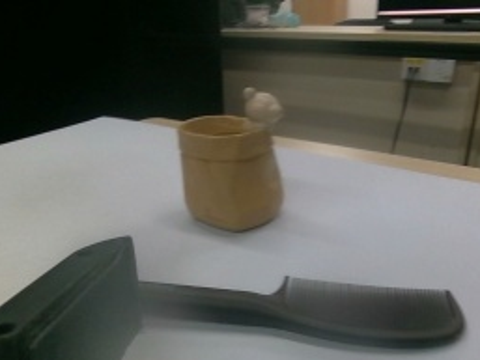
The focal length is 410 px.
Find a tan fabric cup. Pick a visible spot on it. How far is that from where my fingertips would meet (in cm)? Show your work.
Where the fingertips would meet: at (326, 246), depth ≈ 11.2 cm
Tan fabric cup: at (230, 168), depth ≈ 30.4 cm
Ahead = object depth − fingertip depth = 30.4 − 11.2 = 19.2 cm
Right of the fingertips ≈ -5.6 cm
Down from the fingertips ≈ -4.7 cm
Total distance = √(ahead² + right² + down²) = √(19.2² + (-5.6)² + (-4.7)²) = 20.5 cm
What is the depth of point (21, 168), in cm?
47.0
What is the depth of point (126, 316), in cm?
8.4
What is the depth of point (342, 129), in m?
1.665
